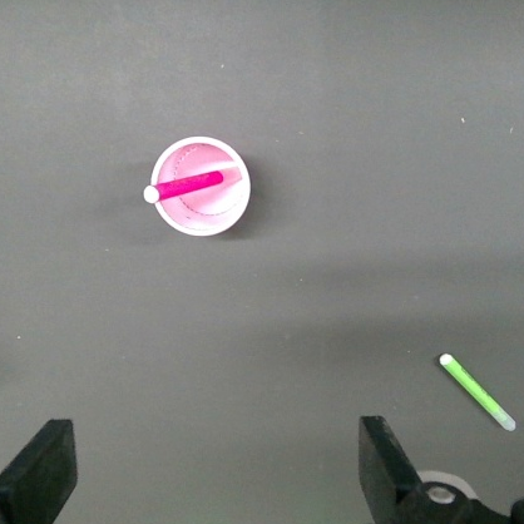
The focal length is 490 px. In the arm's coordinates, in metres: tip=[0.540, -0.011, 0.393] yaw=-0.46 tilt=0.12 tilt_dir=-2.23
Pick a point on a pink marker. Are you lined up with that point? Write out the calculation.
Pink marker: pixel (174, 188)
Where the gripper would land: (249, 248)
Error right in the picture ≈ -0.064 m
Error up in the picture ≈ 0.074 m
Picture right, in the arm's axes = (cos(yaw), sin(yaw)) = (cos(-0.46), sin(-0.46)) = (0.896, -0.444)
Picture up, in the arm's axes = (-sin(yaw), cos(yaw)) = (0.444, 0.896)
Move = error right × picture right + error up × picture up = -0.064 × (0.896, -0.444) + 0.074 × (0.444, 0.896) = (-0.024, 0.095) m
Goal = tip + move = (0.540, -0.011) + (-0.024, 0.095) = (0.516, 0.084) m
Length of the move = √((-0.024)² + 0.095²) = 0.098 m
Lined up (within 0.02 m)? 0.098 ≥ 0.02, so no
